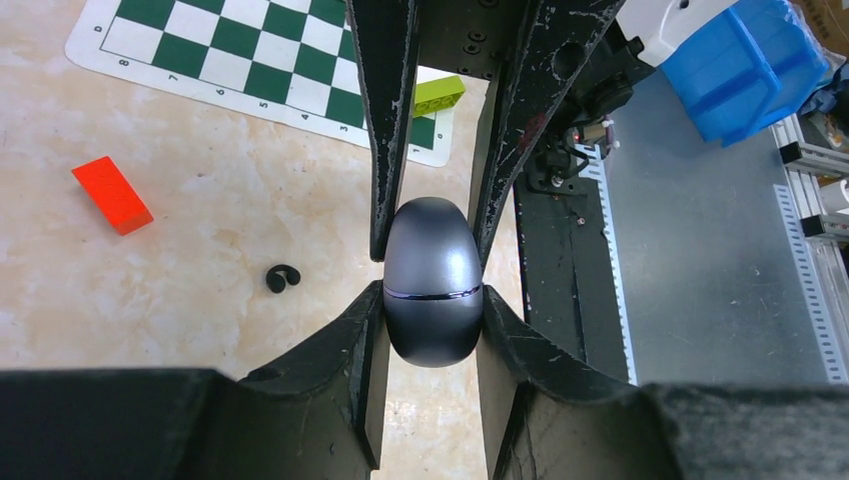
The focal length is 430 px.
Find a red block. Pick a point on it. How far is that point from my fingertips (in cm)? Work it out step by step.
Where the fingertips would meet: at (431, 296), depth ≈ 14.9 cm
Red block: at (98, 175), depth ≈ 30.4 cm
Forward = object depth − fingertip depth = 30.4 − 14.9 = 15.5 cm
Right of the fingertips ≈ -23.7 cm
Down from the fingertips ≈ -6.5 cm
Distance = √(forward² + right² + down²) = √(15.5² + (-23.7)² + (-6.5)²) = 29.1 cm
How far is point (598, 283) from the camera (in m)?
0.476
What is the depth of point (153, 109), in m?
0.355
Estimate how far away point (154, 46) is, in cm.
37.0
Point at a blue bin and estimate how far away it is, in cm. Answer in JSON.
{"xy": [744, 70], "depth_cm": 54.2}
